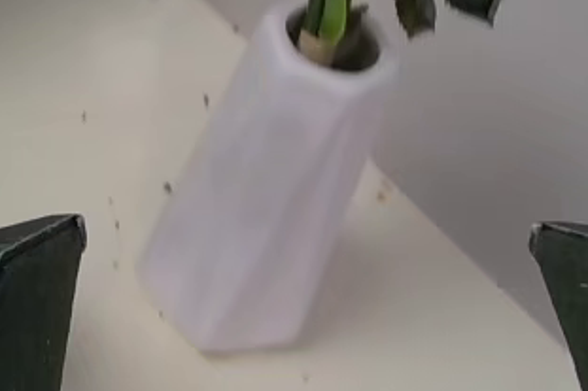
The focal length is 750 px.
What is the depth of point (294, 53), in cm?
23.0
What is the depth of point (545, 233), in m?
0.103
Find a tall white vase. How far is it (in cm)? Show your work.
Position in the image: (241, 246)
Edges: (195, 150), (345, 207)
Apparent size = √((345 - 195)² + (207 - 150)²) = 160 px
Actual size ≈ 5.8 cm
Depth = focal length × actual size / apparent size = 750 × 5.8 / 160 = 27.2 cm
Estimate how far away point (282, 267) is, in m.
0.281
